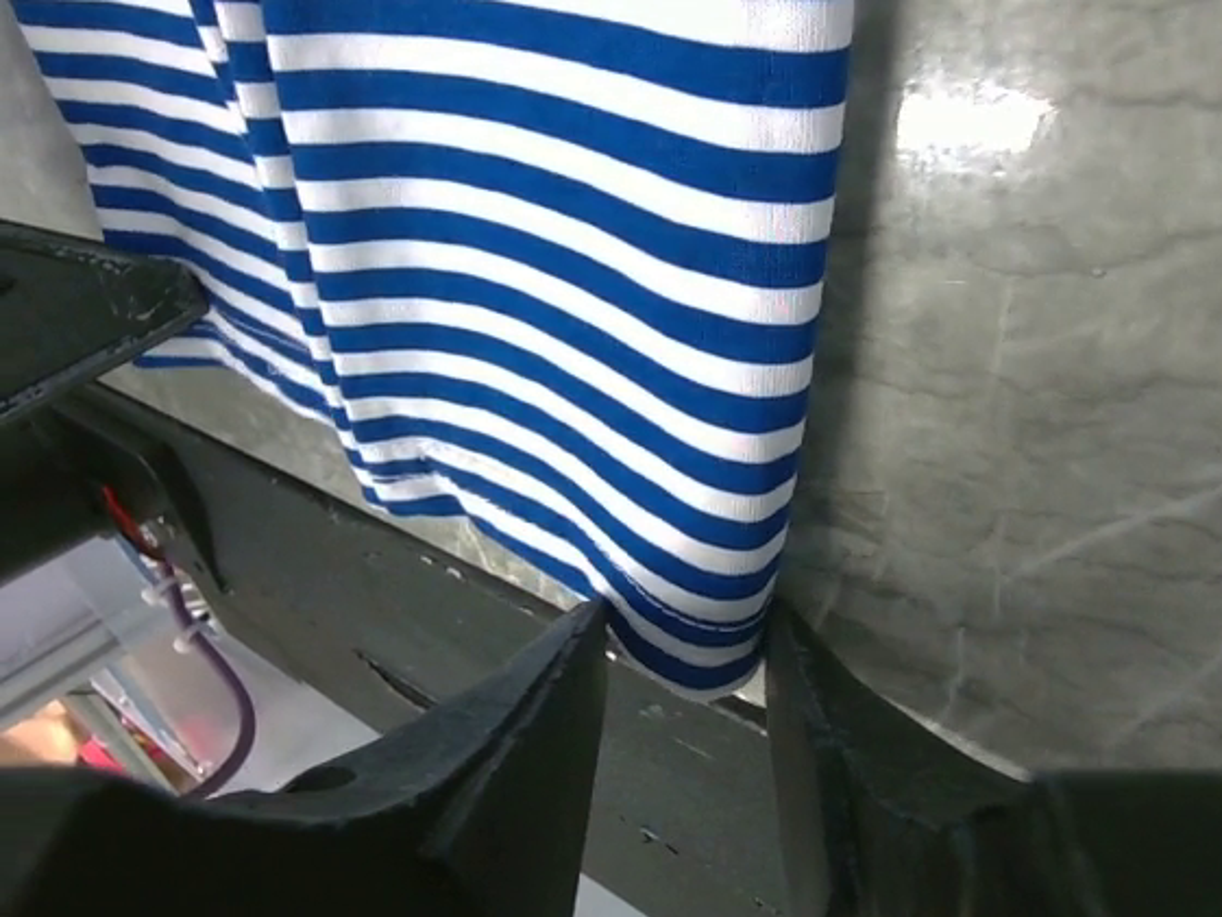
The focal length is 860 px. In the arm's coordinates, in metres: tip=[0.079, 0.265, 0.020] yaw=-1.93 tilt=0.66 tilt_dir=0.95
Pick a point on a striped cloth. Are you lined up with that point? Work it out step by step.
Striped cloth: pixel (510, 238)
Where the gripper would land if lowered vertically: (683, 624)
Offset right in the picture ≈ -0.029 m
Offset up in the picture ≈ 0.063 m
Picture right, in the arm's axes = (cos(yaw), sin(yaw)) = (cos(-1.93), sin(-1.93)) = (-0.352, -0.936)
Picture up, in the arm's axes = (-sin(yaw), cos(yaw)) = (0.936, -0.352)
Move = offset right * picture right + offset up * picture up = -0.029 * (-0.352, -0.936) + 0.063 * (0.936, -0.352) = (0.069, 0.005) m
Goal = tip + move = (0.079, 0.265) + (0.069, 0.005) = (0.148, 0.270) m
Distance to move = sqrt(0.069^2 + 0.005^2) = 0.069 m
Lined up (within 0.02 m)? 0.069 >= 0.02, so no
